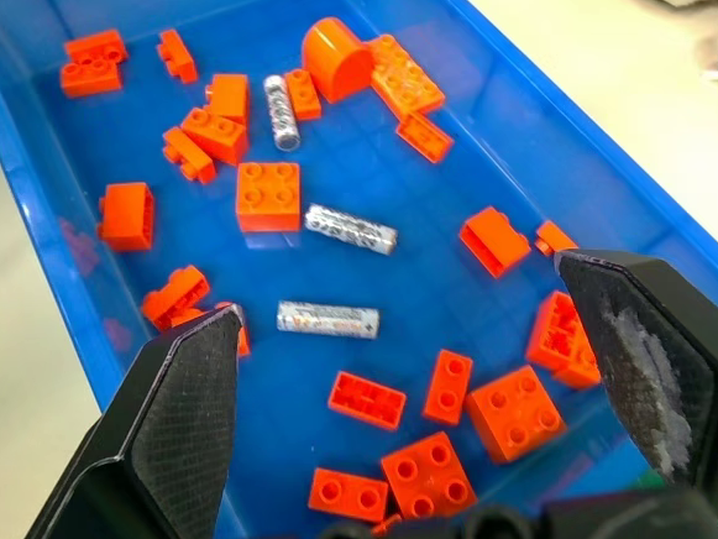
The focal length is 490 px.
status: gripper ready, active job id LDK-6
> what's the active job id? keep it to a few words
it's LDK-6
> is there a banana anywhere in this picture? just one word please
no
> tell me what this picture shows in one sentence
a blue plastic bin holding scattered orange toy bricks and a few silver batteries, with two black gripper fingers reaching in from the sides.
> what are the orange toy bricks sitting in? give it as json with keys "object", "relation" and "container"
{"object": "orange toy bricks", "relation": "in", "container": "blue bin"}
> How do the batteries located at x=350, y=226 and pixel x=675, y=15 compare, which is closer to the camera?
The batteries located at x=350, y=226.
> Depth of pixel x=592, y=139 from the viewer?
Looks like 0.21 metres.
> Is pixel x=492, y=97 farther from the camera than pixel x=664, y=262, or is it the other way around?
That's pixel x=492, y=97.
